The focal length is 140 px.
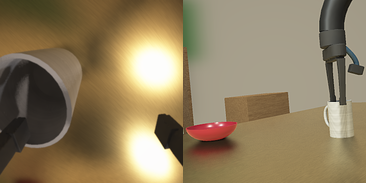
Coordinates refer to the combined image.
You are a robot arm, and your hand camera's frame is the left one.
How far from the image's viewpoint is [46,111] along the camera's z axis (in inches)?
5.60

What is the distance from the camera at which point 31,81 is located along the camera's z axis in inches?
6.49

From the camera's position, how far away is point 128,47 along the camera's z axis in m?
0.165

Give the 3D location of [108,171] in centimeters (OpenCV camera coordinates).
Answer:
(3.5, 16.2, 24.2)

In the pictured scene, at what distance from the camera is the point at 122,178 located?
25.3 cm

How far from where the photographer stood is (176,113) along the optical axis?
0.653 ft

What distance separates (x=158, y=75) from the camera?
177mm

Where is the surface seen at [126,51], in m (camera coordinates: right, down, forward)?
(0.045, -0.052, 0.167)

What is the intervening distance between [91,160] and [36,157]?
10.7 centimetres

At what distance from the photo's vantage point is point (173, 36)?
158mm

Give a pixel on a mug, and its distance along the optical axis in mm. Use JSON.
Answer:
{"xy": [33, 92], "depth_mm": 161}

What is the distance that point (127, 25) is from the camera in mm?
156

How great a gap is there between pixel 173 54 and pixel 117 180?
273mm

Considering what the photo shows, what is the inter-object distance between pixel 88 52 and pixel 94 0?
2.69 inches
